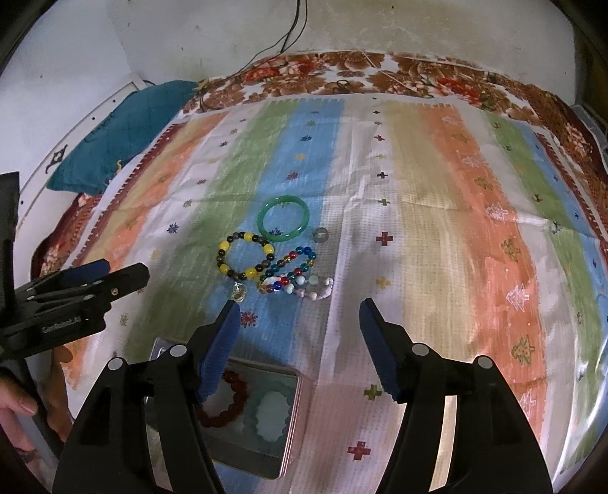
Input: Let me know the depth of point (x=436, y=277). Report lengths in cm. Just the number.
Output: 23.0
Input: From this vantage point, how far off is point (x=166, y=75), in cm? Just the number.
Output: 75.6
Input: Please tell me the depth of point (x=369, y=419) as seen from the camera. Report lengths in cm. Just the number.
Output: 16.1
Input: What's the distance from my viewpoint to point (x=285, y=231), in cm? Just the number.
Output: 30.9
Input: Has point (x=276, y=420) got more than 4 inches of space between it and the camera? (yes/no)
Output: Yes.
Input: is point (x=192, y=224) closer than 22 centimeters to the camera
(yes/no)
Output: No.
